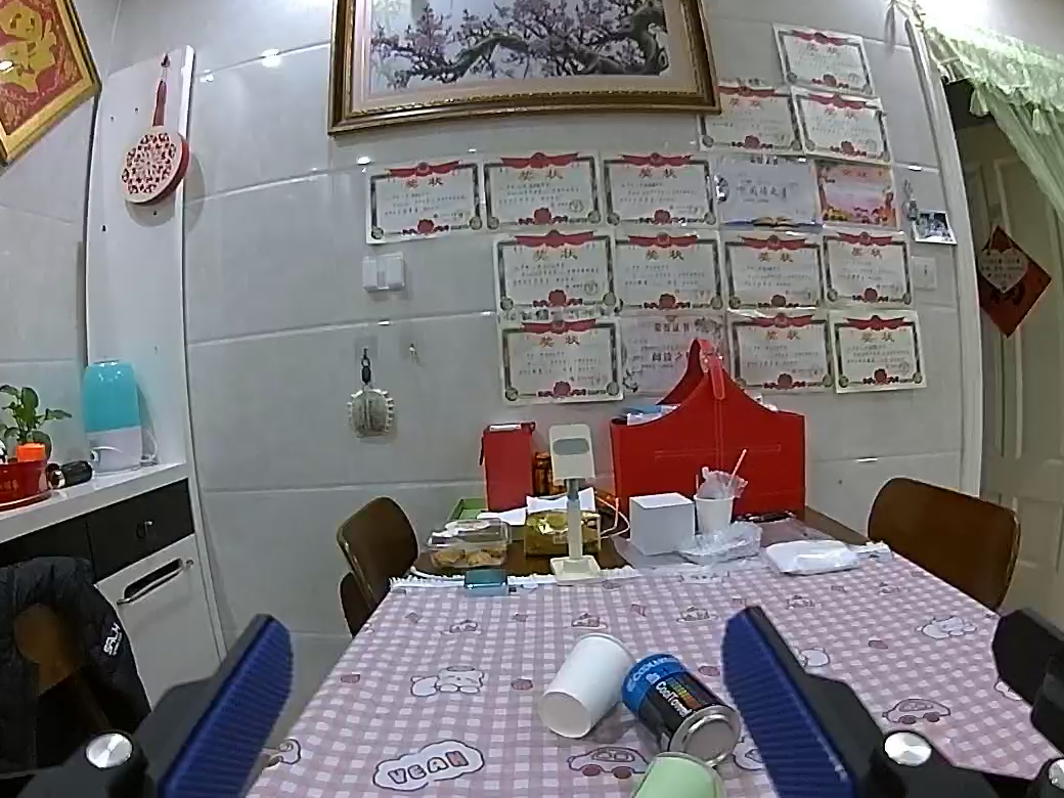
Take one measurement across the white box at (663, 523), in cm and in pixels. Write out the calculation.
Physical size ≈ 11.2 cm
Opposite edges: (630, 526), (693, 521)
Size in the image = √((693 − 630)² + (526 − 521)²) = 63 px
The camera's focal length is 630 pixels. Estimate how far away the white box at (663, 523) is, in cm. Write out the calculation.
Distance = focal length × physical size / size in the image = 630 × 11.2 / 63 = 112.0 cm
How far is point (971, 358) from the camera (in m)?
1.378
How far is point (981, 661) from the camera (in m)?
0.516
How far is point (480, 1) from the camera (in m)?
1.337
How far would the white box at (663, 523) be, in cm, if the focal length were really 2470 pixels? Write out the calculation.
Distance = focal length × physical size / size in the image = 2470 × 11.2 / 63 = 439.1 cm
